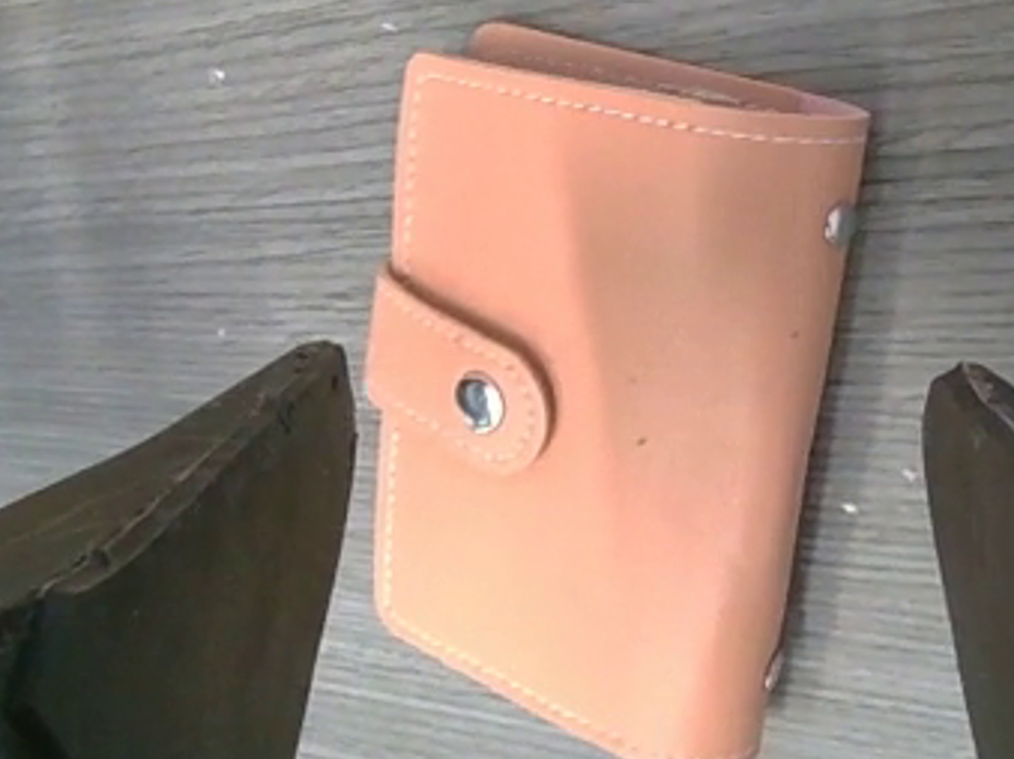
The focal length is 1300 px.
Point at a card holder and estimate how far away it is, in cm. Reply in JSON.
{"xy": [623, 207], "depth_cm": 19.0}
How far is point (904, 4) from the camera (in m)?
0.187
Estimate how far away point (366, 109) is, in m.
0.238
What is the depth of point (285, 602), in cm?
12.2
